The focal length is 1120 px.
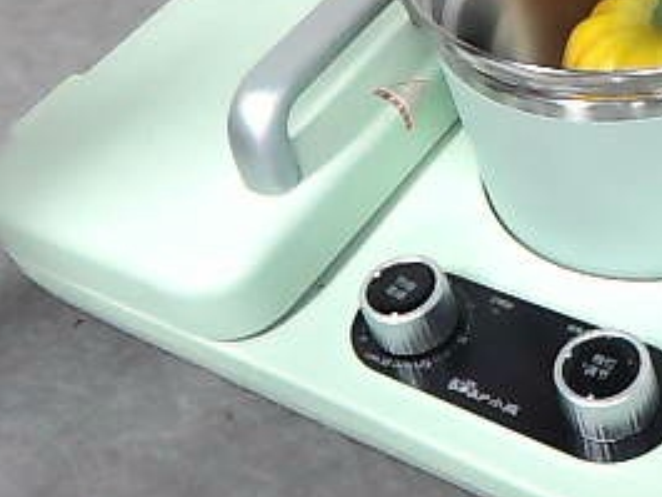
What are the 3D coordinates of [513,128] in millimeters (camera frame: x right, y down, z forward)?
(61, -41, 381)

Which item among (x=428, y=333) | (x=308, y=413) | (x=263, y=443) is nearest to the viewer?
(x=428, y=333)

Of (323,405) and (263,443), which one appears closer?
(323,405)

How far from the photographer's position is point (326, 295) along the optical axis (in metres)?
0.450

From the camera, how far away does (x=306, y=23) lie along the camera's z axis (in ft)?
1.510

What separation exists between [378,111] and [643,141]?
0.144 m

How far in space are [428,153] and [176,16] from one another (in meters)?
0.152

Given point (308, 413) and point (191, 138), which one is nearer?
point (308, 413)

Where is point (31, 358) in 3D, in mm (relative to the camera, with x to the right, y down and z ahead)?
(-138, 52, 566)

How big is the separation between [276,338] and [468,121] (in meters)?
0.113

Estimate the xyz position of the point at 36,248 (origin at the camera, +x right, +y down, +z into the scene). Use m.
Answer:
(-0.120, 0.000, 0.500)

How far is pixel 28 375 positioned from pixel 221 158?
15.8cm

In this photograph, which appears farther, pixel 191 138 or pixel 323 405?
pixel 191 138

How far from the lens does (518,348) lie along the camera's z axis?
0.399 metres

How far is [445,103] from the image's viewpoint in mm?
488

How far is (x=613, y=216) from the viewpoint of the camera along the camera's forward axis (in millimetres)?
383

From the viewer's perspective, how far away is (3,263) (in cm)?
62.3

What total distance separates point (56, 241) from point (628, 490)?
25.7 cm

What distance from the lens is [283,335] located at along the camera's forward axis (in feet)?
1.461

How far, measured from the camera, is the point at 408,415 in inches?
15.74

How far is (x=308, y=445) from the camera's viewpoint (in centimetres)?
47.5

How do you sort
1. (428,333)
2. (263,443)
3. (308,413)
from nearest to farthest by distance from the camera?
(428,333) → (308,413) → (263,443)

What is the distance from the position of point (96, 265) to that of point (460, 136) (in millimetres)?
159
